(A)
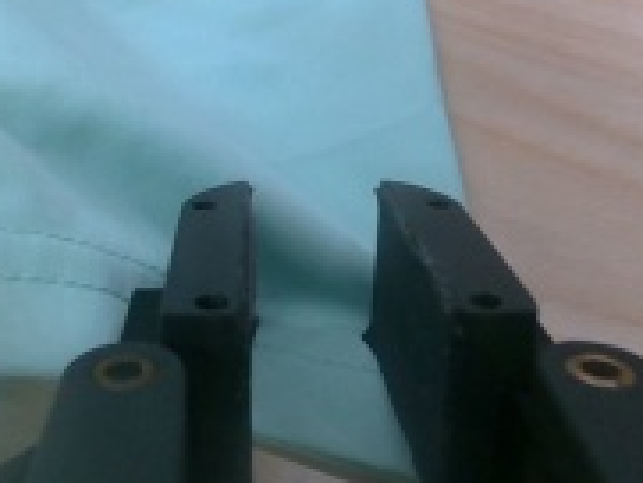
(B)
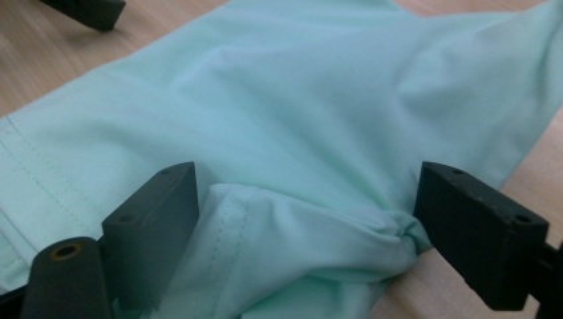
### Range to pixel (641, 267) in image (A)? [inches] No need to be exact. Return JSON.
{"value_in": 5}

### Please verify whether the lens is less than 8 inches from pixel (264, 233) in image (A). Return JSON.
{"value": true}

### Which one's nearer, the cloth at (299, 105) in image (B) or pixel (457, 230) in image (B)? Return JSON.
{"value": "pixel (457, 230) in image (B)"}

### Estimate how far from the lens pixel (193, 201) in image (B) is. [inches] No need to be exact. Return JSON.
{"value_in": 3}

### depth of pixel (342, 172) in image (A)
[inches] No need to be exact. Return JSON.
{"value_in": 4}

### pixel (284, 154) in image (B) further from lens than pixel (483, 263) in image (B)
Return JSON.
{"value": true}

